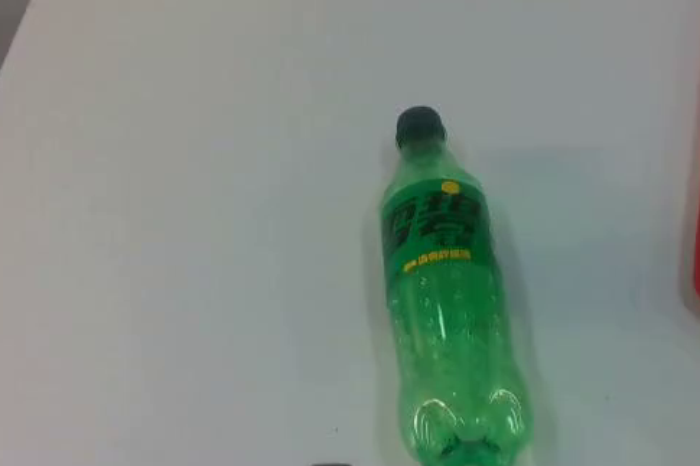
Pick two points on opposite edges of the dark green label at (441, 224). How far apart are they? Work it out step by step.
Physical span ~ 5.7 cm
Edge pixels: (383, 237), (487, 215)
Apparent span = sqrt((487 - 383)**2 + (237 - 215)**2) = 106 px
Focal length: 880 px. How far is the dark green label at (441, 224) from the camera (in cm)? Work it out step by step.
Depth = focal length * physical span / apparent span = 880 * 5.7 / 106 = 47.3 cm
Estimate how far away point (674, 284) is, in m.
0.497
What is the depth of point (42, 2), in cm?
72.3
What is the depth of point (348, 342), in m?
0.487
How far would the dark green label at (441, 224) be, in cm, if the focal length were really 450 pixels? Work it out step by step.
Depth = focal length * physical span / apparent span = 450 * 5.7 / 106 = 24.2 cm
